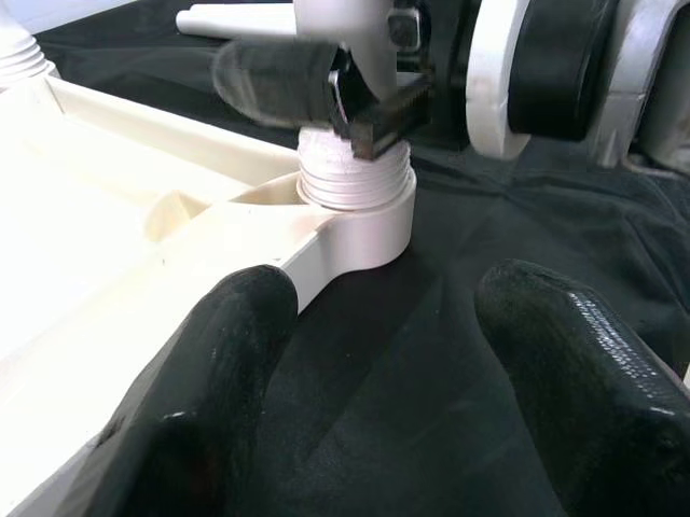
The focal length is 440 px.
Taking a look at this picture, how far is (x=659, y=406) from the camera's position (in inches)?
2.17

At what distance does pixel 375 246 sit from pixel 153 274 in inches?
3.74

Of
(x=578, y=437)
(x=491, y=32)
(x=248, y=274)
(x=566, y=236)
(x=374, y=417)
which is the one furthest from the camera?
(x=566, y=236)

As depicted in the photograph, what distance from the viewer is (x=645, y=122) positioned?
115mm

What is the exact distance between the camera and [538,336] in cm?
7.5

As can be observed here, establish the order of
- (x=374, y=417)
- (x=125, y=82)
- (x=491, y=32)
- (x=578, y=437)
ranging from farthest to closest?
(x=125, y=82) → (x=374, y=417) → (x=491, y=32) → (x=578, y=437)

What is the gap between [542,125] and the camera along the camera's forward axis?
12.5cm

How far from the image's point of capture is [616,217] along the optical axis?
0.237 meters

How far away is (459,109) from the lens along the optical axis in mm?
135

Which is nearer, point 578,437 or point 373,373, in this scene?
point 578,437

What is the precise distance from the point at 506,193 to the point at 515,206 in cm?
1.2

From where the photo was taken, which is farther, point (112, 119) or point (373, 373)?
point (112, 119)

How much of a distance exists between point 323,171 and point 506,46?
0.087 m

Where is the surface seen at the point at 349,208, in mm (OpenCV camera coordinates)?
(0, -20, 186)

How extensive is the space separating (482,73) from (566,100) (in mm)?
23

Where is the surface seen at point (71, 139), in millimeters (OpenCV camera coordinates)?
(-178, -75, 279)

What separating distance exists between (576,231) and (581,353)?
0.623ft

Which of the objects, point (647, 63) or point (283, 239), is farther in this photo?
point (283, 239)

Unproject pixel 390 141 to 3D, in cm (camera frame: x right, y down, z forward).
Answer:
(1.3, -3.6, 13.8)

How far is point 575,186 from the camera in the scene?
10.12 inches

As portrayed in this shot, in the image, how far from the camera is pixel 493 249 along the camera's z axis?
22.5 cm

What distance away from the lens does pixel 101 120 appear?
281mm

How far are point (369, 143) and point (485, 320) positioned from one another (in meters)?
0.064
